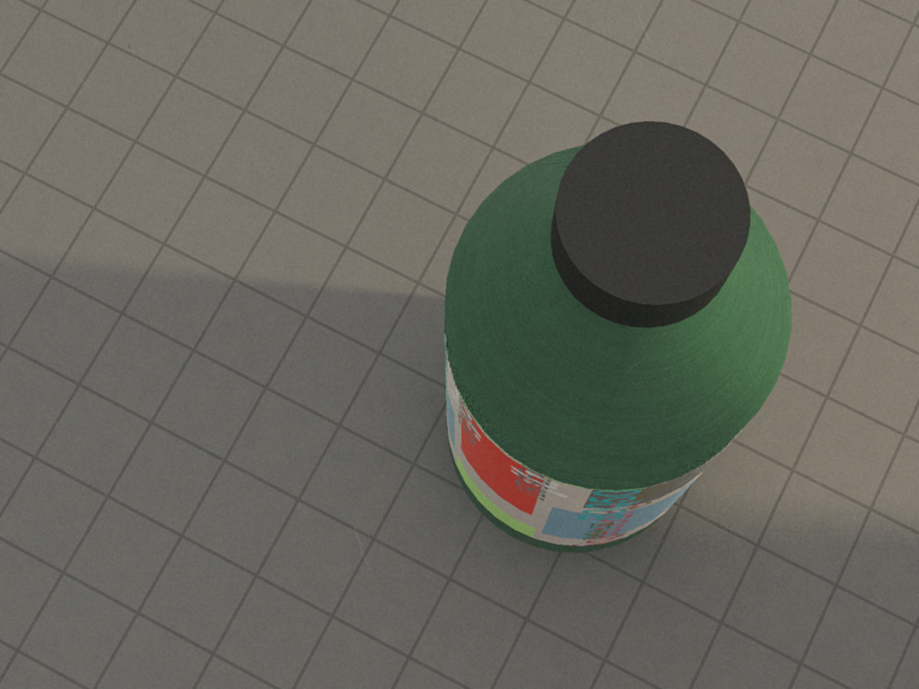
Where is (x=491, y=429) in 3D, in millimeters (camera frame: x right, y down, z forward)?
(6, 16, 279)

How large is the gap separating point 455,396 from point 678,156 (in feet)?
0.286

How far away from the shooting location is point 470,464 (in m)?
0.336

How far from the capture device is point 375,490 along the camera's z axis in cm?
38.3

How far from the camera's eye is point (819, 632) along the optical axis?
374 mm

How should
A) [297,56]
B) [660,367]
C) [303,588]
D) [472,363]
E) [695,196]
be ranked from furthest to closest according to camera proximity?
[297,56] → [303,588] → [472,363] → [660,367] → [695,196]

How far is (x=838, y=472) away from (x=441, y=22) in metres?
0.165

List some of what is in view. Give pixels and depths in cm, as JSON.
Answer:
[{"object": "bottle", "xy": [608, 334], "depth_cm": 24.4}]

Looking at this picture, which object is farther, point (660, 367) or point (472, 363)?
point (472, 363)

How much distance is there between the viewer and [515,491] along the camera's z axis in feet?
1.038

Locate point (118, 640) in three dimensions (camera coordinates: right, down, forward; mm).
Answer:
(-86, 75, 373)

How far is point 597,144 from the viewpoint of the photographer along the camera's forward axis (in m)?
0.230

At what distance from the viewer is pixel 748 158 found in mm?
407

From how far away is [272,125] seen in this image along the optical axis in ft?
1.344

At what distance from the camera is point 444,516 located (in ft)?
1.252

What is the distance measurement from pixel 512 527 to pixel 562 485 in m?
0.080

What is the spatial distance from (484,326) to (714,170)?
55 millimetres

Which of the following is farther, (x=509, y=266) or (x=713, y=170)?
(x=509, y=266)
